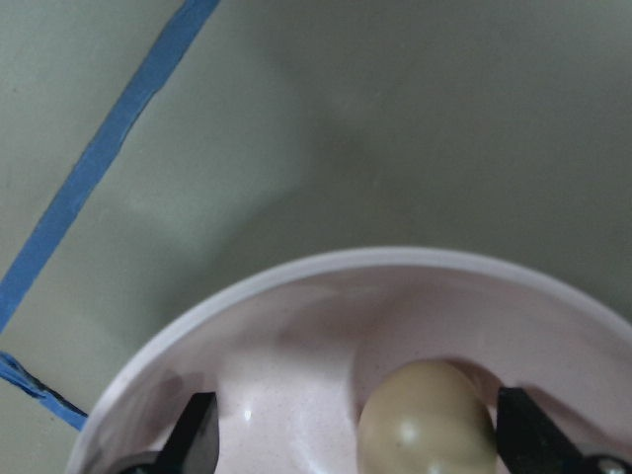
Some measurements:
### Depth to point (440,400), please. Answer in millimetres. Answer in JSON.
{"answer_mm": 141}

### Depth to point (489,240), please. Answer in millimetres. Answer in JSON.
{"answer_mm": 160}

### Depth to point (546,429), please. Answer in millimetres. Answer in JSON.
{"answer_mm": 119}

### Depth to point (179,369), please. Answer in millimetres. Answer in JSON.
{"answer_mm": 160}

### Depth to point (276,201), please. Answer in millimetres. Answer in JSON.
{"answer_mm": 159}

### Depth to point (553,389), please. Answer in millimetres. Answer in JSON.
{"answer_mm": 155}

